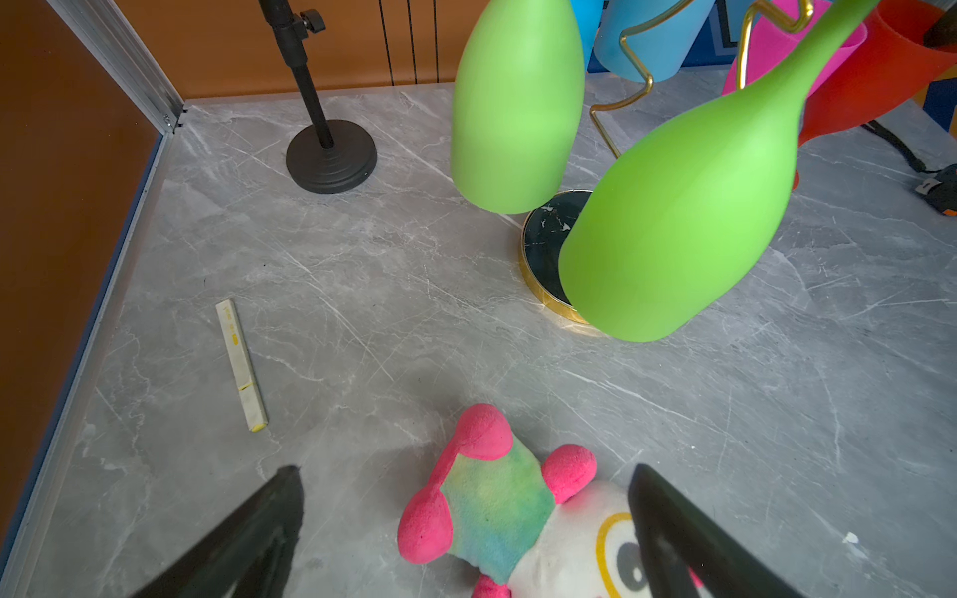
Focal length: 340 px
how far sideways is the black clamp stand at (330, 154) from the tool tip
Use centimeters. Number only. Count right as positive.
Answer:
-16.2
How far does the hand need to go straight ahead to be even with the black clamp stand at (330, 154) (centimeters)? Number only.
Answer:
38.3
